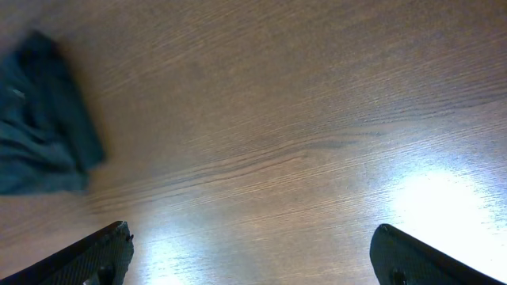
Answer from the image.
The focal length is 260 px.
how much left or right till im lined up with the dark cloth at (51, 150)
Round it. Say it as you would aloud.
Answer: left: thirty-two centimetres
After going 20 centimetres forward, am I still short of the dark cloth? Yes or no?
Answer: yes
